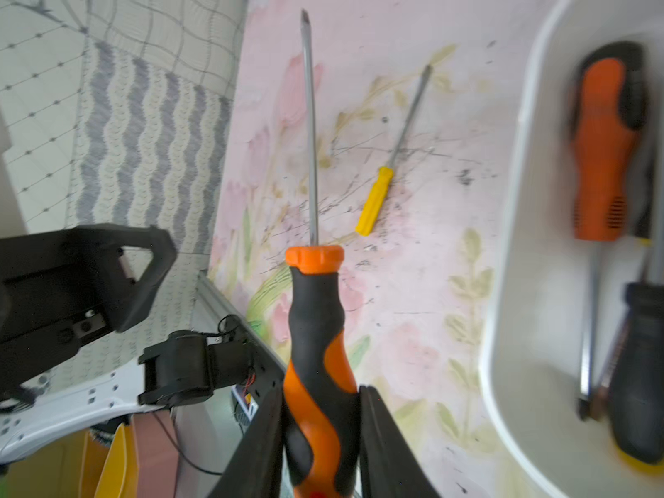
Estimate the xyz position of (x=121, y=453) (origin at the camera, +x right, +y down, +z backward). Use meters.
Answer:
(-0.520, 0.470, -0.668)

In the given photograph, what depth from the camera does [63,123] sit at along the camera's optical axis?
457 mm

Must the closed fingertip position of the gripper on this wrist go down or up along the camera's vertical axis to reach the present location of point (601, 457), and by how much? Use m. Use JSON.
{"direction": "down", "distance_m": 0.055}

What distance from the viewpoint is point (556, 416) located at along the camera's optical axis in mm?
177

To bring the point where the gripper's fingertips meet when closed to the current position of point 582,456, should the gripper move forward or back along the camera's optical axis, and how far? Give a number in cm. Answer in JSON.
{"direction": "forward", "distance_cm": 6.0}

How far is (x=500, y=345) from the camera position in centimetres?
16.1

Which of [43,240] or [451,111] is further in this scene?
[451,111]

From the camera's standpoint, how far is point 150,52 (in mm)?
516

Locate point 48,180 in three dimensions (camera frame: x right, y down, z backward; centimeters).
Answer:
(-50.1, -11.2, -46.2)

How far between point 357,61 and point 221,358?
16.74 inches

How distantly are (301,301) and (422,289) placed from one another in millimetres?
195

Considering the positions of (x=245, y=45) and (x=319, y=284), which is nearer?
(x=319, y=284)

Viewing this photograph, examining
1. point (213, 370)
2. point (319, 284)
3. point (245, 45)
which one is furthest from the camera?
point (245, 45)

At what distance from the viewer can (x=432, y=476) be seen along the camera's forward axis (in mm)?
245

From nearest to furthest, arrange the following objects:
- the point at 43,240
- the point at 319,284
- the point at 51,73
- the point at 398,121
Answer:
the point at 319,284
the point at 43,240
the point at 398,121
the point at 51,73

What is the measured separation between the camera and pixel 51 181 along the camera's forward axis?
1.525ft

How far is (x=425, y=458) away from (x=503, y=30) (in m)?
0.34

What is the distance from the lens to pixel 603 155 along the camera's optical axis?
15.9cm

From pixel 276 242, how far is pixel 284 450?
1.219ft

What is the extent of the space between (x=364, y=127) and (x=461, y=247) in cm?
16.9

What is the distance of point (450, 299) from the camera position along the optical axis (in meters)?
0.24

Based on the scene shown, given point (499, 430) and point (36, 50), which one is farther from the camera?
point (36, 50)

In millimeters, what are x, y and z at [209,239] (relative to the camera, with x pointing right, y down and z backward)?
(-306, -23, -678)

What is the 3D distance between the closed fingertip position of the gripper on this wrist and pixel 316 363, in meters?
0.02

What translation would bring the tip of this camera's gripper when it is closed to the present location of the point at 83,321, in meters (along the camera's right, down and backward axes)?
(-0.146, -0.008, -0.065)

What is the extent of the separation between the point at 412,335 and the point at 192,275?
581mm

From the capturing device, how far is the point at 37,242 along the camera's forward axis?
14.5 cm
